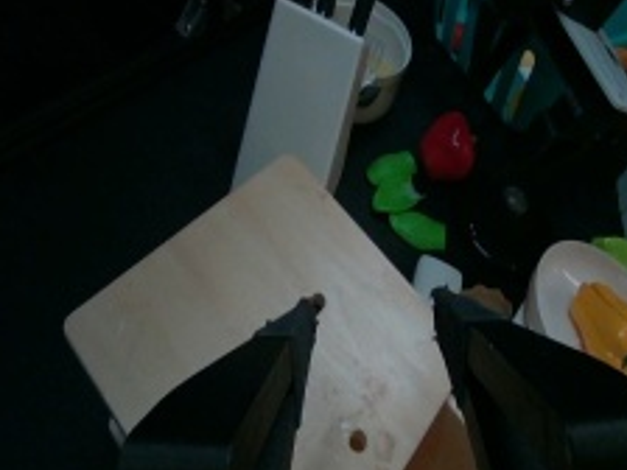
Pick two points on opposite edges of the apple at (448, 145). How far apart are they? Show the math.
True size: about 5.1 cm
Opposite edges: (421, 145), (474, 145)
Size in pixels = 474 - 421 = 53 px
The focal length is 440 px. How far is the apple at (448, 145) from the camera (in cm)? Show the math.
Depth = focal length * true size / size in pixels = 440 * 5.1 / 53 = 42.3 cm
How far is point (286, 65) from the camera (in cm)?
32.8
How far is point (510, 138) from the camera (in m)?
0.517
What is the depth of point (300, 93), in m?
0.329
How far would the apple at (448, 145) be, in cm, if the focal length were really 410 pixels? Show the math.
Depth = focal length * true size / size in pixels = 410 * 5.1 / 53 = 39.5 cm
